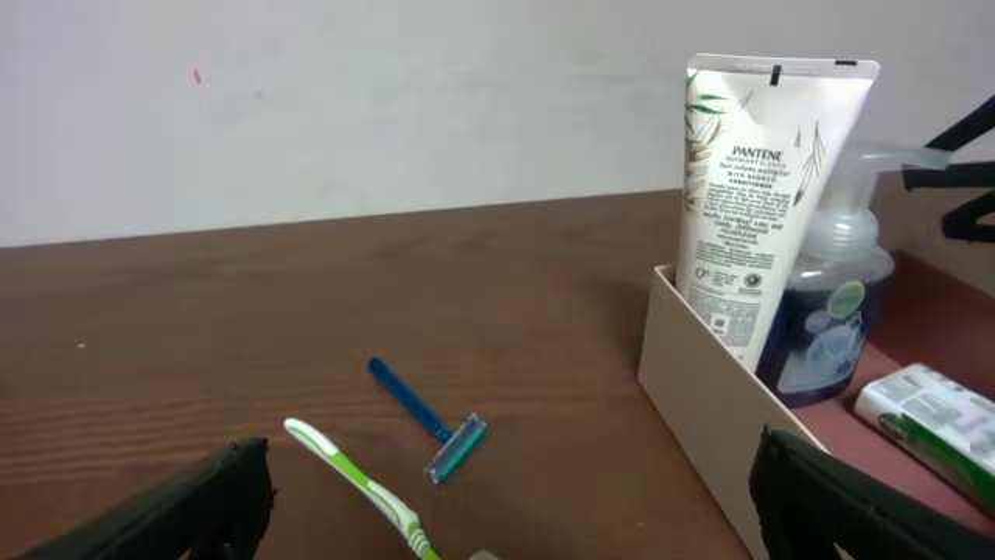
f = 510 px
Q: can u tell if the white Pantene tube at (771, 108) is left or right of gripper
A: Right.
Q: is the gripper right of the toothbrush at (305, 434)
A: Yep.
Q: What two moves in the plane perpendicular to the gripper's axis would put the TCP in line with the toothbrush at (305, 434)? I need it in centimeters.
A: 12.0 cm left and 14.7 cm down.
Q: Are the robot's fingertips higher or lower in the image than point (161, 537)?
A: Higher.
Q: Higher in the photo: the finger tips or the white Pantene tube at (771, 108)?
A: The white Pantene tube at (771, 108).
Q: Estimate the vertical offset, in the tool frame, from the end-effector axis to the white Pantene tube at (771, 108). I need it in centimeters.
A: 4.3 cm up.
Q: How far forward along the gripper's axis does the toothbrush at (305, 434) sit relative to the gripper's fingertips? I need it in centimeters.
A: 16.3 cm.
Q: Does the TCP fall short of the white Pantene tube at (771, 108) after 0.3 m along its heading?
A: Nope.
